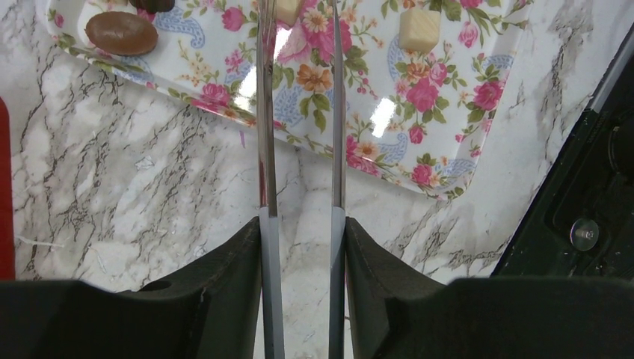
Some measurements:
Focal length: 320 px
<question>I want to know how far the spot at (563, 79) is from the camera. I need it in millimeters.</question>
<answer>Estimated at 277 millimeters.</answer>
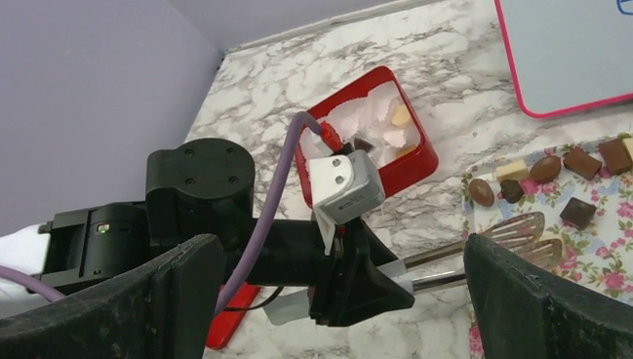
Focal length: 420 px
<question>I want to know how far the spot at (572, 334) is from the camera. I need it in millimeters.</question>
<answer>Estimated at 70 millimeters.</answer>
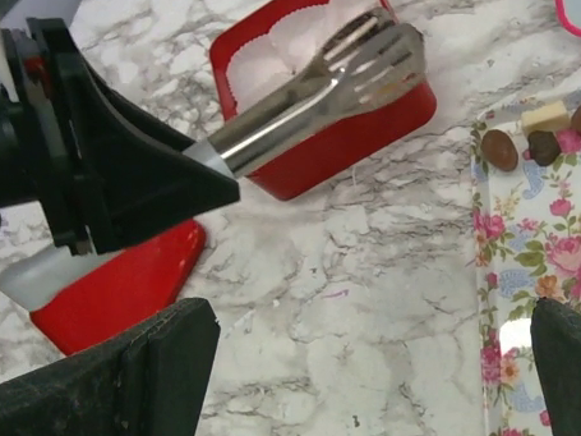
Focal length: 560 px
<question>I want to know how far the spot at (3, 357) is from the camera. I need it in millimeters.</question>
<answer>Estimated at 688 millimeters.</answer>
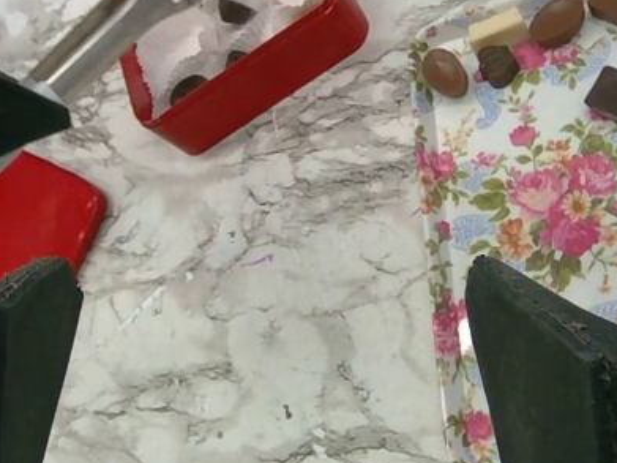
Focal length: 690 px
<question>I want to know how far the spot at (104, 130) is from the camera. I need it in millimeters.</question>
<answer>Estimated at 614 millimeters.</answer>
